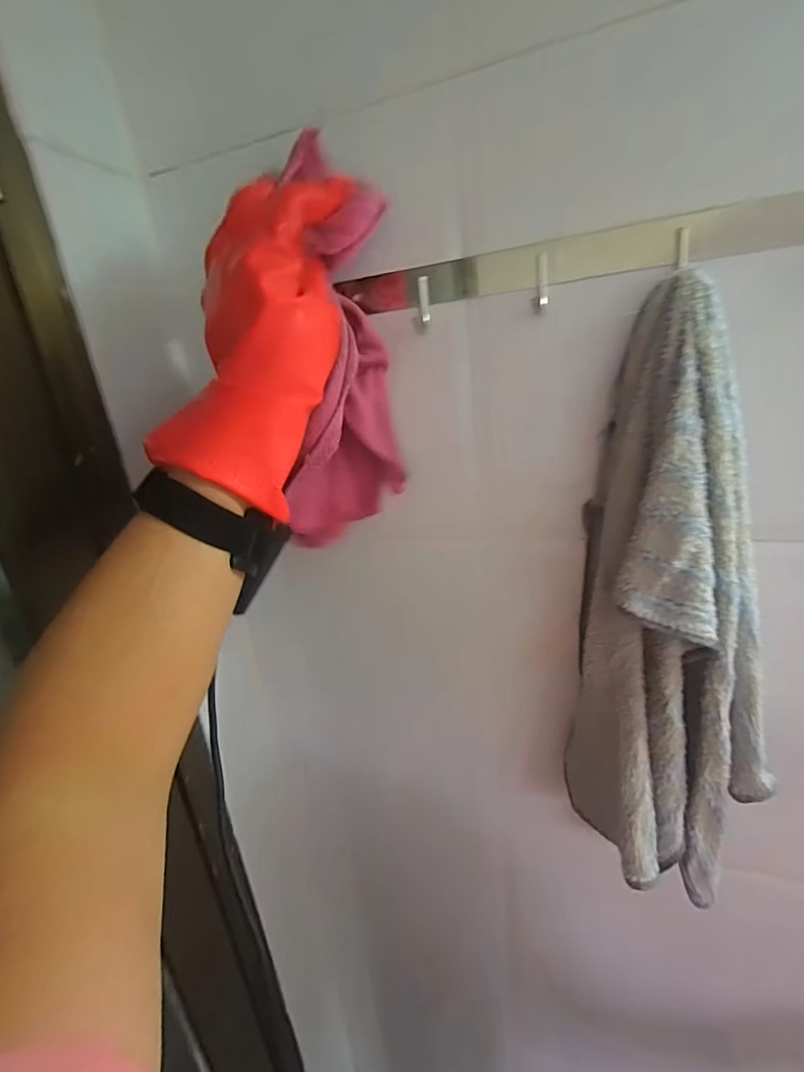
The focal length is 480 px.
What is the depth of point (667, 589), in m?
0.266
